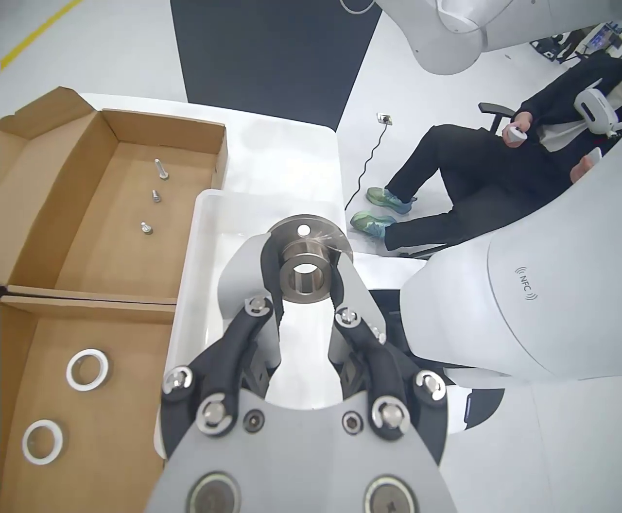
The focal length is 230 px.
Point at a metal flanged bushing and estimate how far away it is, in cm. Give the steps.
Position in the image: (309, 245)
Edge pixels: (305, 214), (322, 299)
Size in pixels = √((322 − 305)² + (299 − 214)²) = 87 px
True size ≈ 5.0 cm
Distance from the camera = focal length × true size / size in pixels = 230 × 5.0 / 87 = 13.2 cm
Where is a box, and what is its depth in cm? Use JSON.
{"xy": [83, 278], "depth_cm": 31.8}
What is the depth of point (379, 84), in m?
2.073
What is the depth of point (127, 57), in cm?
156.7
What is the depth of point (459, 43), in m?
0.309
